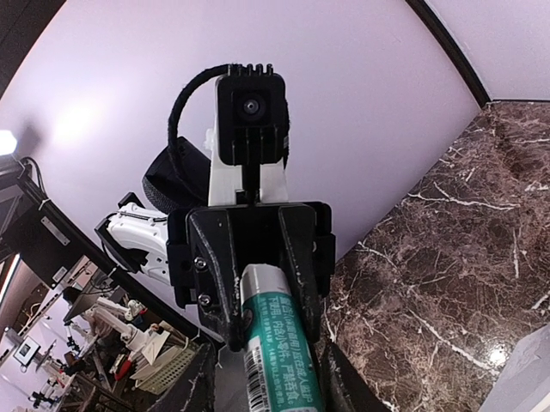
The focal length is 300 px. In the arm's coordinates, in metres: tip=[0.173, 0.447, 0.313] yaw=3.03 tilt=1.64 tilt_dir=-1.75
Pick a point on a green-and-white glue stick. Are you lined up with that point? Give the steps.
Green-and-white glue stick: pixel (284, 385)
Spot straight below the gripper: (268, 355)
Gap right in the image ≈ 0.008 m
Gap up in the image ≈ -0.019 m
Image right, in the arm's axes = (cos(yaw), sin(yaw)) = (cos(3.03), sin(3.03)) = (-0.994, 0.111)
Image up, in the arm's axes = (-sin(yaw), cos(yaw)) = (-0.111, -0.994)
Move = gap right * image right + gap up * image up = 0.008 * (-0.994, 0.111) + (-0.019) * (-0.111, -0.994) = (-0.006, 0.020) m
Goal = tip + move = (0.173, 0.447) + (-0.006, 0.020) = (0.167, 0.467) m
Length of the move = sqrt((-0.006)^2 + 0.020^2) = 0.021 m
Lined up (within 0.02 m)? 0.021 >= 0.02, so no
